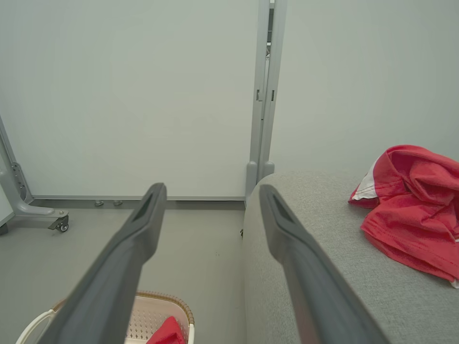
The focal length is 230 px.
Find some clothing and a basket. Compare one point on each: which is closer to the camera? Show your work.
Clothing: pixel (436, 202), depth ≈ 28.0 cm
Basket: pixel (158, 306), depth ≈ 49.1 cm
Compare the depths: 28.0 < 49.1
Answer: clothing
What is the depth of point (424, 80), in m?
0.737
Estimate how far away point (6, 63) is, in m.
0.782
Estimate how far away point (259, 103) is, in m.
0.807
